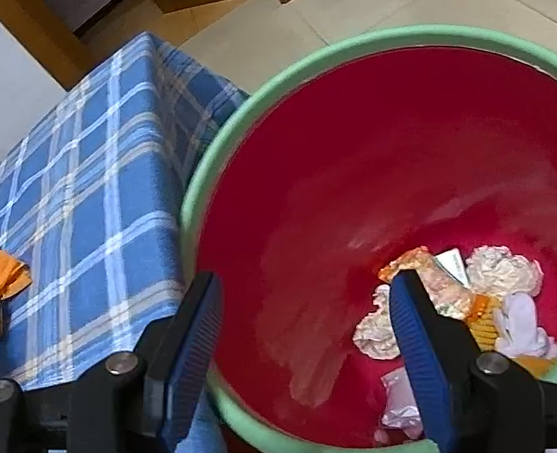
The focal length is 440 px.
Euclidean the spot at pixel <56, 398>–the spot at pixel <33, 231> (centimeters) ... 27.7
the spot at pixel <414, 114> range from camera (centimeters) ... 27.7
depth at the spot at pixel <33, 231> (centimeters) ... 30.8
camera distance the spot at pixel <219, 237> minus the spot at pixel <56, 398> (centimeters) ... 19.1
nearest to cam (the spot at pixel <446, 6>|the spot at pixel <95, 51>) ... spot at pixel <446, 6>
